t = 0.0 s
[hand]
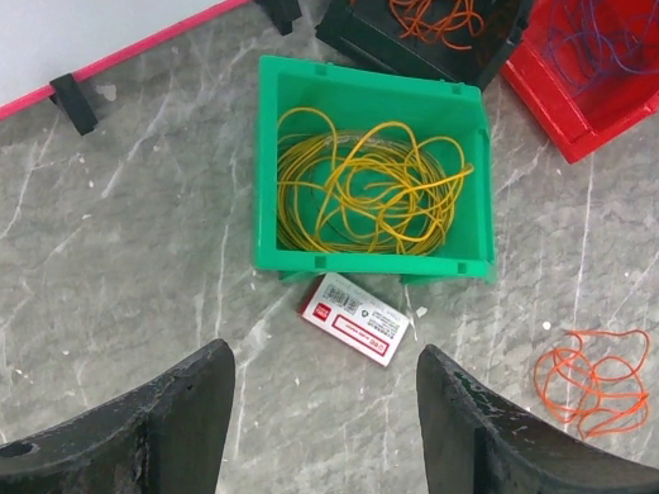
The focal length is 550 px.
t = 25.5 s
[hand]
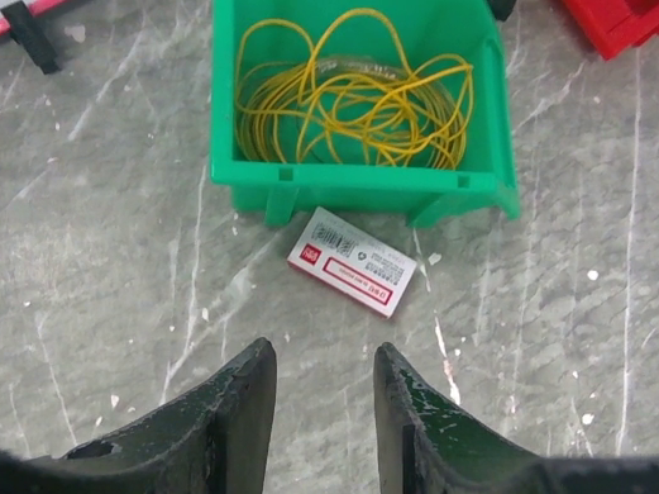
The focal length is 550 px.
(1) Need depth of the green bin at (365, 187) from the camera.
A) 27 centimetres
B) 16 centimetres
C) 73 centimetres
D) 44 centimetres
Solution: A
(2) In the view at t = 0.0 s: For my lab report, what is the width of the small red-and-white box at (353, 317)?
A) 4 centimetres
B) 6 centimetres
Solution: A
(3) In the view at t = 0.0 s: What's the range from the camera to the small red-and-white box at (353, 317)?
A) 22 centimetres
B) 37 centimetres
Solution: B
